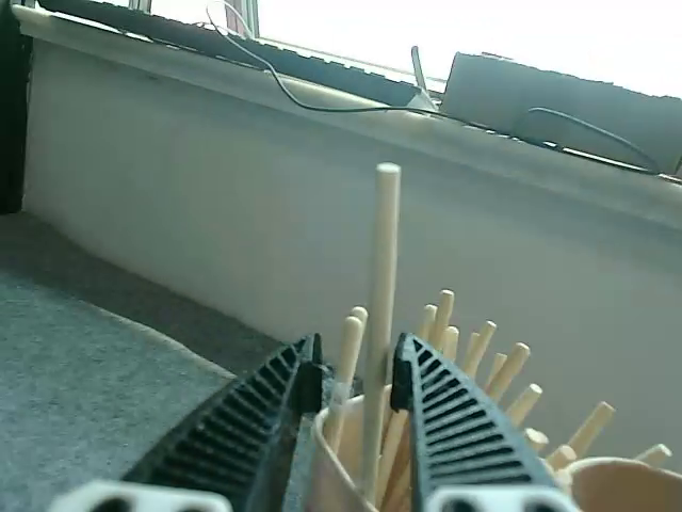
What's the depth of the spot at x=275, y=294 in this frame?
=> 529 millimetres
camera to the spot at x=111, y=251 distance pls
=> 616 millimetres
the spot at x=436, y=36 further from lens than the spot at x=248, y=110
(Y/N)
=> Y
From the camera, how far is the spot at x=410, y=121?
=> 407 millimetres
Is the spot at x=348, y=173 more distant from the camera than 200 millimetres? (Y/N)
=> Y
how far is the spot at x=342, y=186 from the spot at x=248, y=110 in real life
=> 126 millimetres
